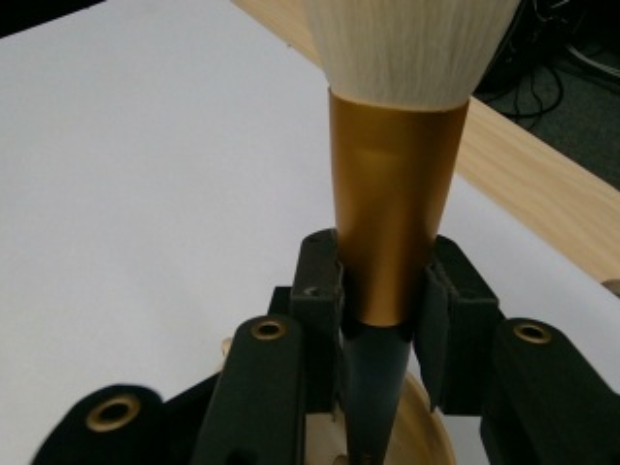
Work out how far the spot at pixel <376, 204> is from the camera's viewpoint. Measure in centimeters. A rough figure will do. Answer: It's 7 cm away.
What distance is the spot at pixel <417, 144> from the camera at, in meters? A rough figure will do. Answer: Maybe 0.07 m.
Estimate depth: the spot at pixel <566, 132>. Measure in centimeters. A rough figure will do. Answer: That's 123 cm.
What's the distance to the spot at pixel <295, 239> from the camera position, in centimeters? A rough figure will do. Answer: Maybe 28 cm.
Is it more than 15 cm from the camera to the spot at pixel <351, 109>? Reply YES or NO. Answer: NO.
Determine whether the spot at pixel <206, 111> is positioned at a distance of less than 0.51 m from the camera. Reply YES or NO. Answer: YES.
